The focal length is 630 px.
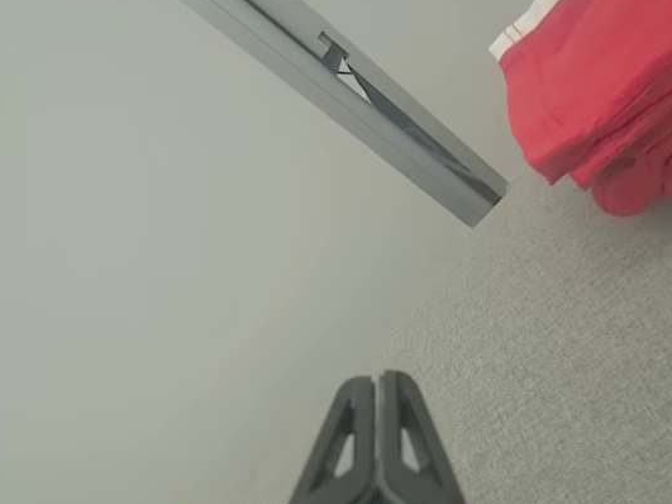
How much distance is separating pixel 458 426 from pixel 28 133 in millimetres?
613

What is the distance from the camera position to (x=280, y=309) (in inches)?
31.48

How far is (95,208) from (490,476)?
620mm

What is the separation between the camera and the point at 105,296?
79.3cm

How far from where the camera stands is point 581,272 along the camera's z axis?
0.271 metres

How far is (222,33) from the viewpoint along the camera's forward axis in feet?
2.152

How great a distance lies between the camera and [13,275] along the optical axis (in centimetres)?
77.9

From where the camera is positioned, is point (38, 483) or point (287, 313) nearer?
point (287, 313)

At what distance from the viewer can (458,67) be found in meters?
0.669

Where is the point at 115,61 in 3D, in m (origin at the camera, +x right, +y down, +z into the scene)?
(-0.227, -0.197, 0.670)

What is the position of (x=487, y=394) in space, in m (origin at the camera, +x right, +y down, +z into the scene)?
(0.069, 0.065, 0.278)

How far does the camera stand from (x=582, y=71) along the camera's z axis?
9.48 inches

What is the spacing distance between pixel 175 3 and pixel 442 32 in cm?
27.1

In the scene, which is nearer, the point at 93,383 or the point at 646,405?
the point at 646,405

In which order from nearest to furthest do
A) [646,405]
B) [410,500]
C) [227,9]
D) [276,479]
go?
[410,500], [646,405], [276,479], [227,9]

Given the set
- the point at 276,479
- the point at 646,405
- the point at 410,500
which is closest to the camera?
the point at 410,500

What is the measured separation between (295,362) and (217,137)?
31.3 centimetres

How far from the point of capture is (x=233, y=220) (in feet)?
2.447

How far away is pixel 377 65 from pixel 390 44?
0.025m

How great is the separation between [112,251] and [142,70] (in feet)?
0.725

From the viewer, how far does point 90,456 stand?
0.907 meters

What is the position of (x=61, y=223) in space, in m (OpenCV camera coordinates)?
(-0.320, -0.033, 0.750)

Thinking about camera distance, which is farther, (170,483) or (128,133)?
(170,483)
